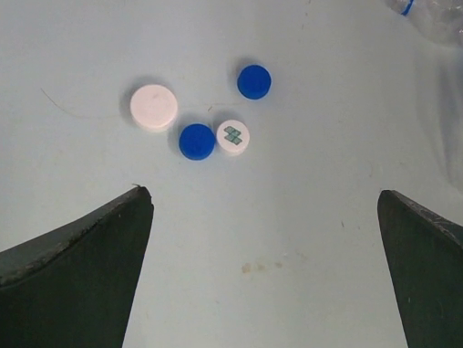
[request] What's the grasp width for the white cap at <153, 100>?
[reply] About 39 millimeters
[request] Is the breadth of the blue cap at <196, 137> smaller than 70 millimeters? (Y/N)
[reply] Y
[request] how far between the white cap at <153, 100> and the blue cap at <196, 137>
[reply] About 47 millimeters
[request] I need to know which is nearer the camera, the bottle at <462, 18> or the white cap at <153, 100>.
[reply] The white cap
